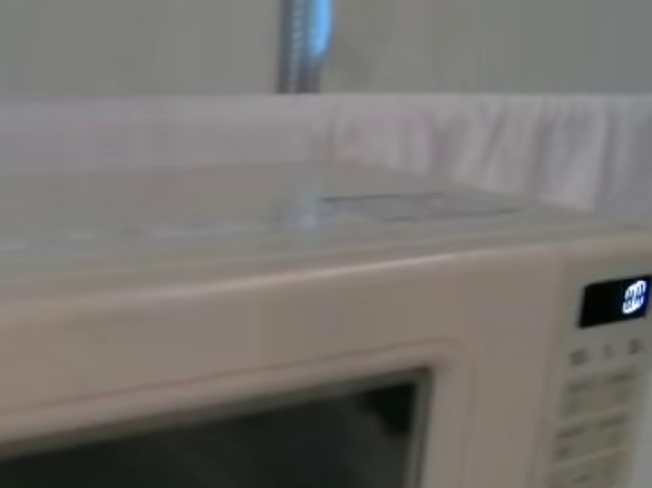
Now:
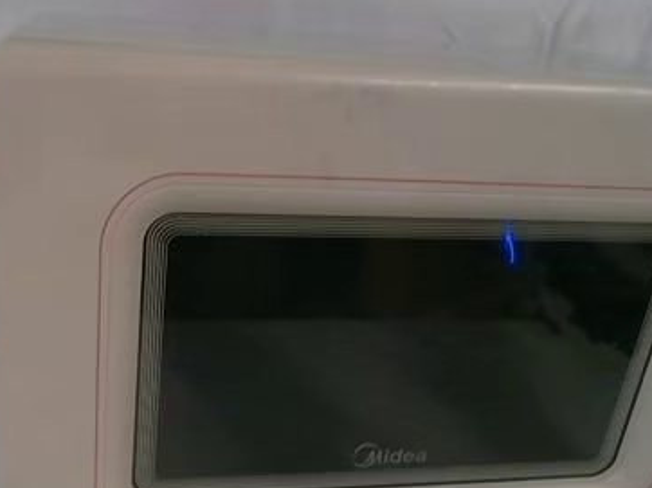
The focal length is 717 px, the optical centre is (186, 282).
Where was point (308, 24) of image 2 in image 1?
[101, 155]
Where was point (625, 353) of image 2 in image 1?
[400, 479]
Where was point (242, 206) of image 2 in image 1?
[9, 434]
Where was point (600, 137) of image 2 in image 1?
[335, 313]
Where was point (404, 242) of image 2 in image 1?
[177, 430]
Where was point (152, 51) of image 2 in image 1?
out of view
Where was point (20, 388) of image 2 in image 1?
out of view
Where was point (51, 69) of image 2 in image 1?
out of view
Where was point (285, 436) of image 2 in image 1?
out of view
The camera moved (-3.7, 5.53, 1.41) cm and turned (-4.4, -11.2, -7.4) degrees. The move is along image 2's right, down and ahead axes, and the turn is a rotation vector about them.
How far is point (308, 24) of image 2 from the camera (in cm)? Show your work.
Same point in image 1: (101, 155)
Lens distortion: small
With the camera's turn undone = (101, 155) rotated by (4.4, 11.2, 7.4) degrees = (262, 97)
Disparity in y = 97 - 24 = 73 px
Pixels from centre = 97 - 282 = -185 px
Depth = (focal length · move down - pixels from centre · move ahead) / disparity = (717 · 5.53 - (-185) · 1.41) / 73 = (3965.01 - (-260.85)) / 73 = 4225.86 / 73 = 57.9 cm
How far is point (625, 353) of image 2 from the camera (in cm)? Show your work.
Same point in image 1: (400, 479)
Lens distortion: small
With the camera's turn undone = (400, 479) rotated by (4.4, 11.2, 7.4) degrees = (531, 470)
Disparity in y = 470 - 353 = 117 px
Pixels from centre = 470 - 282 = 188 px
Depth = (focal length · move down - pixels from centre · move ahead) / disparity = (717 · 5.53 - 188 · 1.41) / 117 = (3965.01 - 265.08) / 117 = 3699.93 / 117 = 31.6 cm
